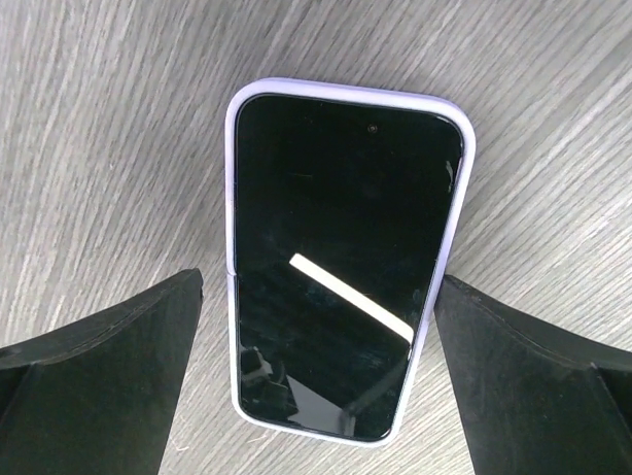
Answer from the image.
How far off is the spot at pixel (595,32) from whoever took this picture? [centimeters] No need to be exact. 11 centimeters, roughly.
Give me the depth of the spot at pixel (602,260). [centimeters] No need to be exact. Its depth is about 14 centimeters.
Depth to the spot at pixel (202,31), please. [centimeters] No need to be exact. Around 12 centimeters.
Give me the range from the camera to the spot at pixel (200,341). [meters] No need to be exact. The spot at pixel (200,341) sits about 0.18 meters away.
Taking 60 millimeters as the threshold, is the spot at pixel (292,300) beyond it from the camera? Yes
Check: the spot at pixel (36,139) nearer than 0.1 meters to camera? No
